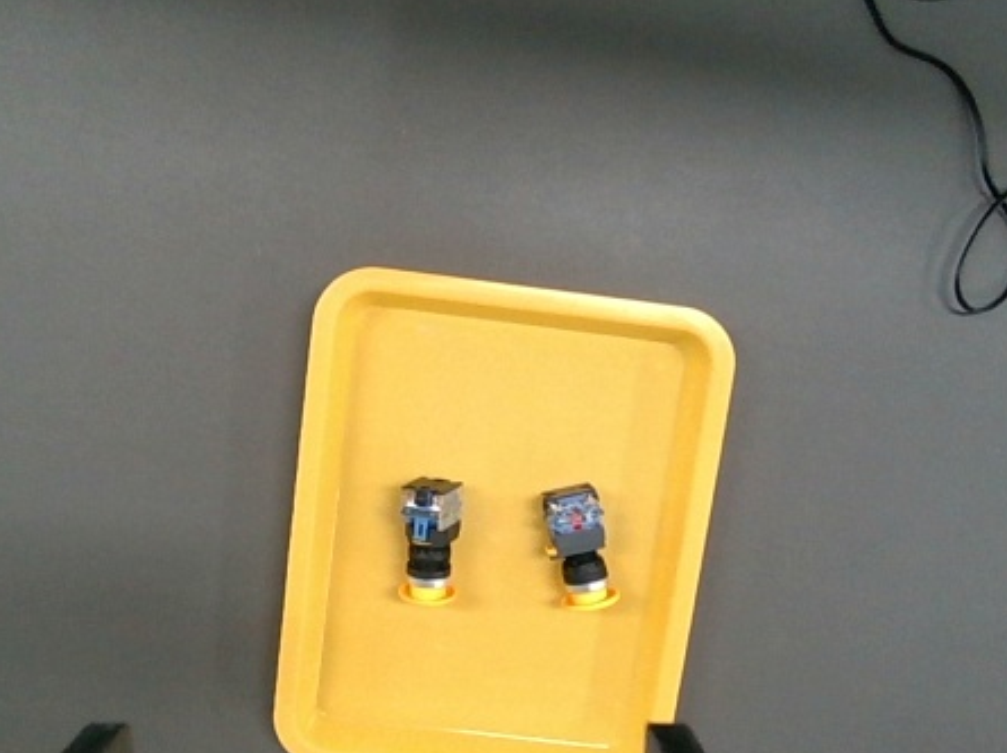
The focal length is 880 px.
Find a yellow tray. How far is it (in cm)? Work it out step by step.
Pixel: (517, 392)
Opposite edges: (295, 512), (699, 560)
Apparent size = √((699 - 295)² + (560 - 512)²) = 407 px
Real size ≈ 26.3 cm
Depth = focal length · real size / apparent size = 880 · 26.3 / 407 = 56.9 cm
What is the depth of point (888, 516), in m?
0.589
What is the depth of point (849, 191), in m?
0.557
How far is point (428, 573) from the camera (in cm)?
55.7
